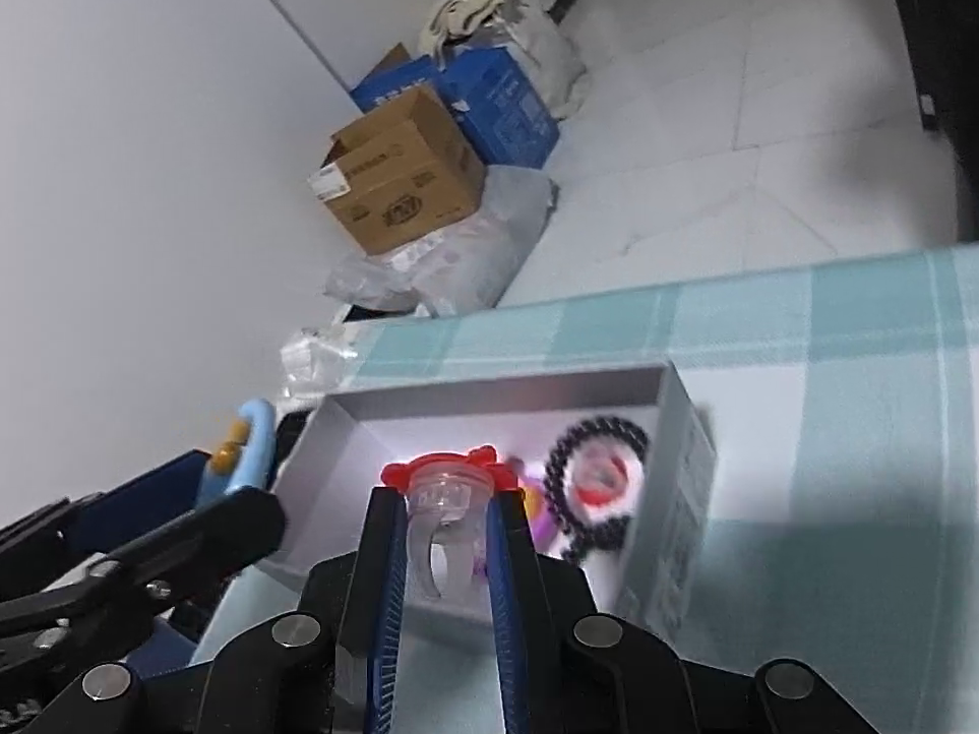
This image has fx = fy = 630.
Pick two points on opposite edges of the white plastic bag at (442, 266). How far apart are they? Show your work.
True size ≈ 41.8 cm
Edge pixels: (377, 308), (554, 196)
Apparent size = √((554 − 377)² + (308 − 196)²) = 209 px
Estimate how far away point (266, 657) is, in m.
0.07
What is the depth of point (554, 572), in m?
0.09
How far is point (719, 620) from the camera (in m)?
0.19
